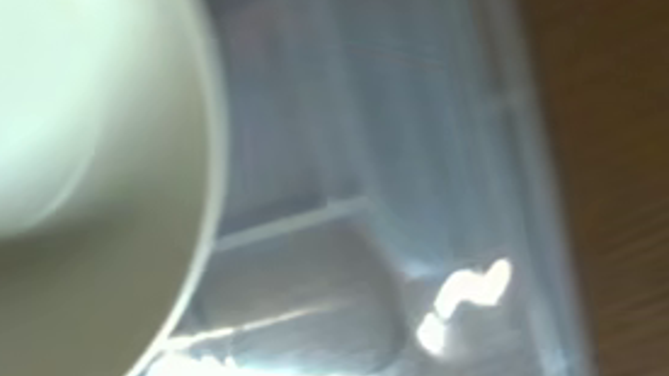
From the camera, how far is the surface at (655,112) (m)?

That's 0.278 meters.

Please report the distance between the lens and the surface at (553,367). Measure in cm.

Around 29.7 centimeters.

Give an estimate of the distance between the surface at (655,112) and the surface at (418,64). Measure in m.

I get 0.085 meters.

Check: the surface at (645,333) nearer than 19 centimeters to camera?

No

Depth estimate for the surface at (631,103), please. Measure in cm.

Somewhere near 27.6 centimeters.

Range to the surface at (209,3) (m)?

0.252 meters from the camera.

